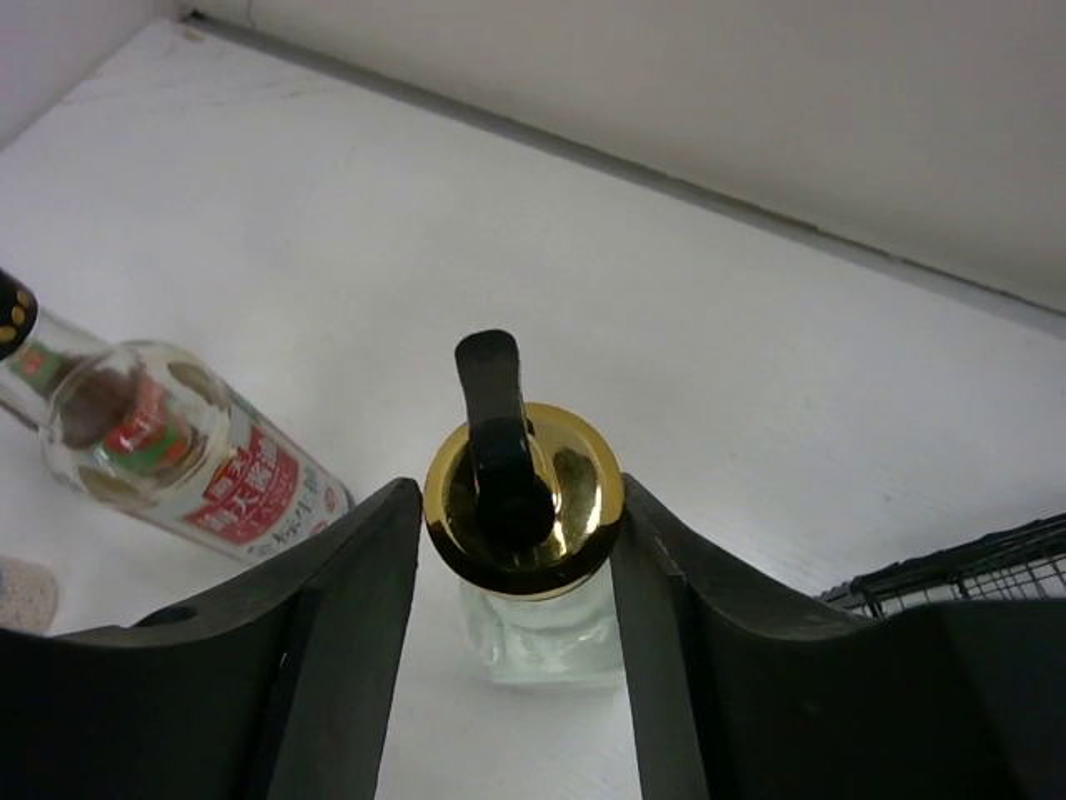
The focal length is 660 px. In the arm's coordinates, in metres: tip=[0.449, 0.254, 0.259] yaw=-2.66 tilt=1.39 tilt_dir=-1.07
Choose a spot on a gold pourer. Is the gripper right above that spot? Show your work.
Gold pourer: at (522, 487)
Going straight down, the gripper lands at: (513, 489)
Gap right in the image ≈ 0.006 m
Gap up in the image ≈ -0.015 m
Image right, in the arm's axes = (cos(yaw), sin(yaw)) = (cos(-2.66), sin(-2.66)) = (-0.886, -0.463)
Image up, in the arm's axes = (-sin(yaw), cos(yaw)) = (0.463, -0.886)
Move = gap right × image right + gap up × image up = 0.006 × (-0.886, -0.463) + (-0.015) × (0.463, -0.886) = (-0.012, 0.011) m
Goal = tip + move = (0.449, 0.254) + (-0.012, 0.011) = (0.437, 0.265) m
Distance to move = √((-0.012)² + 0.011²) = 0.016 m
Lined up (within 0.02 m)? 0.016 < 0.02, so yes
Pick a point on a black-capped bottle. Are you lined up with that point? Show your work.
Black-capped bottle: at (184, 459)
Going straight down, the gripper lands at: (513, 489)
Gap right in the image ≈ -0.127 m
Gap up in the image ≈ 0.042 m
Image right, in the arm's axes = (cos(yaw), sin(yaw)) = (cos(-2.66), sin(-2.66)) = (-0.886, -0.463)
Image up, in the arm's axes = (-sin(yaw), cos(yaw)) = (0.463, -0.886)
Move = gap right × image right + gap up × image up = -0.127 × (-0.886, -0.463) + 0.042 × (0.463, -0.886) = (0.132, 0.022) m
Goal = tip + move = (0.449, 0.254) + (0.132, 0.022) = (0.581, 0.276) m
Distance to move = √(0.132² + 0.022²) = 0.134 m
Lined up (within 0.02 m)? 0.134 ≥ 0.02, so no
